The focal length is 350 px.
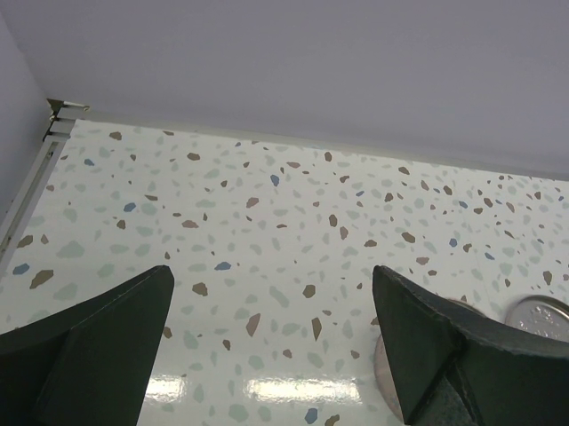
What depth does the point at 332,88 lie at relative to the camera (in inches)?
19.74

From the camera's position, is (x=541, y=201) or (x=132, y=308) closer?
(x=132, y=308)

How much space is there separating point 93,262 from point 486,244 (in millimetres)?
537

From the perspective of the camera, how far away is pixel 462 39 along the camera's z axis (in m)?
0.438

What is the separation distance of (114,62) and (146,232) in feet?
0.796

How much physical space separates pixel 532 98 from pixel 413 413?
577 millimetres

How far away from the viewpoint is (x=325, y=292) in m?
0.430

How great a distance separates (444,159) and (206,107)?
1.340 ft

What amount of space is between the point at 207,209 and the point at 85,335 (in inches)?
15.20

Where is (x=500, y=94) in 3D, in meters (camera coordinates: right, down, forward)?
(0.311, -0.180, 0.508)

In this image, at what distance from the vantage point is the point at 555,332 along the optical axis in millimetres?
457

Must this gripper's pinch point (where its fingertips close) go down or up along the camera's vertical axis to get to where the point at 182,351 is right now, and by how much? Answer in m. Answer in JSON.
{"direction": "down", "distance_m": 0.119}

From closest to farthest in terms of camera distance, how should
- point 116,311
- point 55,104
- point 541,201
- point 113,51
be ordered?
point 116,311
point 113,51
point 55,104
point 541,201

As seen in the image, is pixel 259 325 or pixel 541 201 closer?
pixel 259 325

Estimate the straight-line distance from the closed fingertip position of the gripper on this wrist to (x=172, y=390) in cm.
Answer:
27.1

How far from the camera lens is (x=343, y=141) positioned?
1.892 ft

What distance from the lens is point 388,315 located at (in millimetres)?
125

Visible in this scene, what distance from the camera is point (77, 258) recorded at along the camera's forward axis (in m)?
0.398

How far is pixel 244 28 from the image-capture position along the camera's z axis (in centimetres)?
43.1

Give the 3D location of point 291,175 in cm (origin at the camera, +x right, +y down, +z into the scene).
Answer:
(0.1, -6.1, 52.0)

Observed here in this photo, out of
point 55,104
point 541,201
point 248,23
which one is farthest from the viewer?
point 541,201

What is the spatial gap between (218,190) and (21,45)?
0.314 meters

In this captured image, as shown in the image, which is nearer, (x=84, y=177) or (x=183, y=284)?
(x=183, y=284)

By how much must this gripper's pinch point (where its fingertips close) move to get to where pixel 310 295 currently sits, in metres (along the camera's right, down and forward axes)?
(0.033, 0.073, 0.277)

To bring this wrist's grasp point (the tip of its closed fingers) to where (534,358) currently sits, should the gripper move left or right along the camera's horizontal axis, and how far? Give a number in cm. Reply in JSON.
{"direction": "right", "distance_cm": 4.6}

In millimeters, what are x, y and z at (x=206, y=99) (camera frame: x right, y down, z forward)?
(-126, -175, 520)

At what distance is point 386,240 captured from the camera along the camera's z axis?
0.488 m
